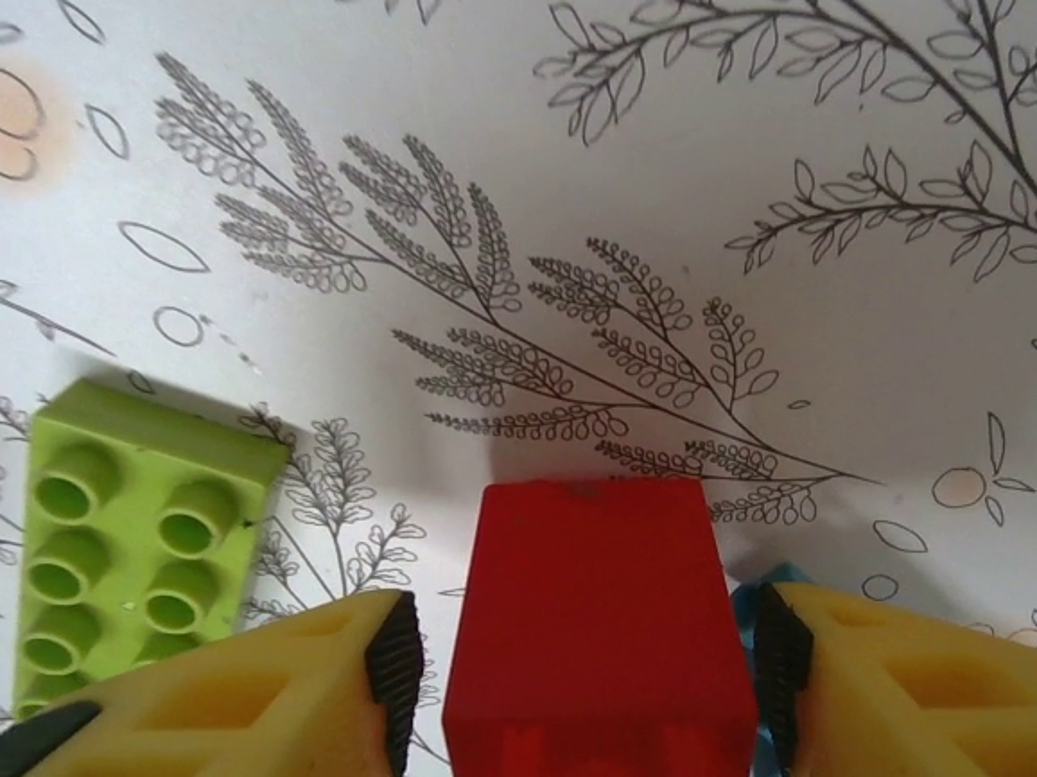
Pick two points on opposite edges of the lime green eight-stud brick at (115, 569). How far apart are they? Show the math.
Real size ≈ 3.1 cm
Edges: (25, 540), (237, 609)
Size in pixels = √((237 − 25)² + (609 − 540)²) = 223 px
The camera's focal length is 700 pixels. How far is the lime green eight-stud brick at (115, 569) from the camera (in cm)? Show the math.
Distance from the camera = focal length × real size / size in pixels = 700 × 3.1 / 223 = 9.7 cm
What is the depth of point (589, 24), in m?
0.079
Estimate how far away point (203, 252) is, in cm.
9.1
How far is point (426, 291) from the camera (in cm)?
9.3
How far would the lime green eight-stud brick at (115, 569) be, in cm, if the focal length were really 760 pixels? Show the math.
Distance from the camera = focal length × real size / size in pixels = 760 × 3.1 / 223 = 10.6 cm
